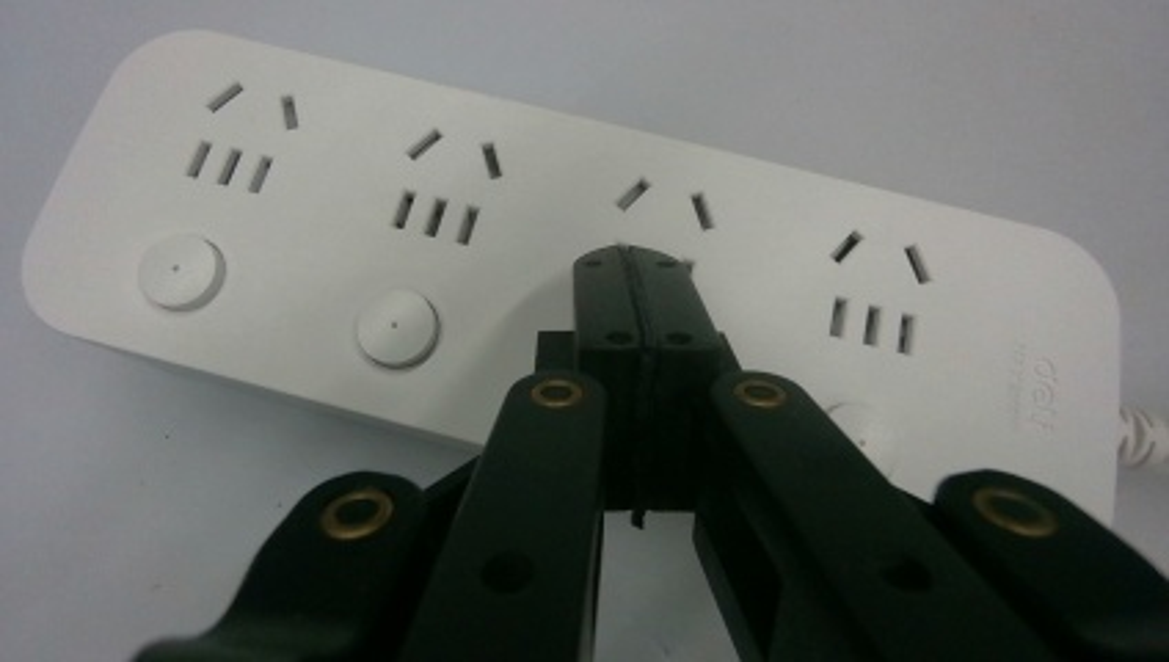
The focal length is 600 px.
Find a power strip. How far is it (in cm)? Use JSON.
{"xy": [318, 224], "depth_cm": 11.4}
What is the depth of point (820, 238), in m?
0.12
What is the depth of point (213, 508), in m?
0.13
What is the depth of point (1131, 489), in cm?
13.4
